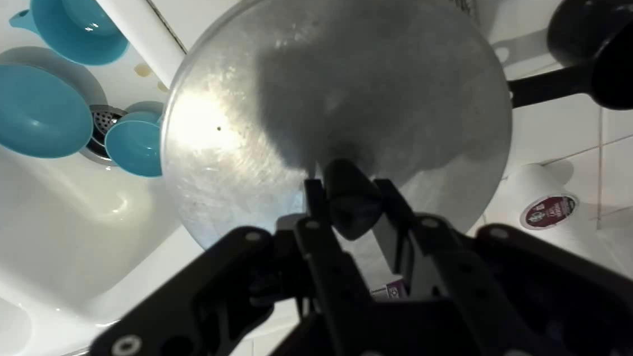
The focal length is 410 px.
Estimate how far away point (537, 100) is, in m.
0.265
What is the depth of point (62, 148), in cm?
55.3
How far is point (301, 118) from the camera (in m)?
0.165
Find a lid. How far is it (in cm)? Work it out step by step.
Pixel: (335, 104)
Opposite edges: (164, 116), (509, 93)
Apparent size = √((509 − 164)² + (116 − 93)²) = 346 px
Actual size ≈ 13.8 cm
Distance from the camera = focal length × actual size ÷ apparent size = 410 × 13.8 ÷ 346 = 16.4 cm
